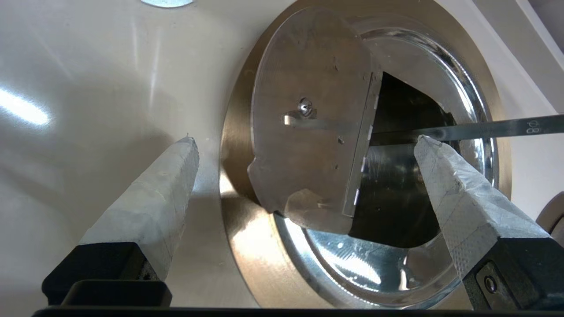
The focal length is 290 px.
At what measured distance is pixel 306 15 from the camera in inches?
6.02

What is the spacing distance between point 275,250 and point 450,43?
0.242 metres

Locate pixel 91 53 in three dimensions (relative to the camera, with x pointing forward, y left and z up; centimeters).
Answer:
(14.9, 10.0, 5.7)

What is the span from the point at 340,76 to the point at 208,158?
3.85 inches

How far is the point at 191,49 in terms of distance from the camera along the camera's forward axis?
0.171 meters

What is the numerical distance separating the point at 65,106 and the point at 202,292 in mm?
124

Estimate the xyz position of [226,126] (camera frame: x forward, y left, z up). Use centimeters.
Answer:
(17.6, 3.4, 2.2)

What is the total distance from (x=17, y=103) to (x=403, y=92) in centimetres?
25.3

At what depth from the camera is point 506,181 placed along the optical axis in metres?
0.297

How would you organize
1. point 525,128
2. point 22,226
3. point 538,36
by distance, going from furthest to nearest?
point 538,36 > point 525,128 > point 22,226

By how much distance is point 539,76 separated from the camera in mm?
324

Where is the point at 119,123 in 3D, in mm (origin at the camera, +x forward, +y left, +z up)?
(153, 88, 20)

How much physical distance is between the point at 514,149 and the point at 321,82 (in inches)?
10.88

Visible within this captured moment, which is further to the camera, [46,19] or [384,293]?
[384,293]

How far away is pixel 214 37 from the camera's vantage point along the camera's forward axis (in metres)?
0.177

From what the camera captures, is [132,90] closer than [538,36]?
Yes

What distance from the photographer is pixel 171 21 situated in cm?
16.7

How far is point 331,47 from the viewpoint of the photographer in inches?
6.83

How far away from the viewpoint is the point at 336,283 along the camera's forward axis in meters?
0.203

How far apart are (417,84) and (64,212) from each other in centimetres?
26.4

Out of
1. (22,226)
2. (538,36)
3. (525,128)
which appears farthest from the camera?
(538,36)

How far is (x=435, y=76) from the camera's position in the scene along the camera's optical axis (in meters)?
0.256
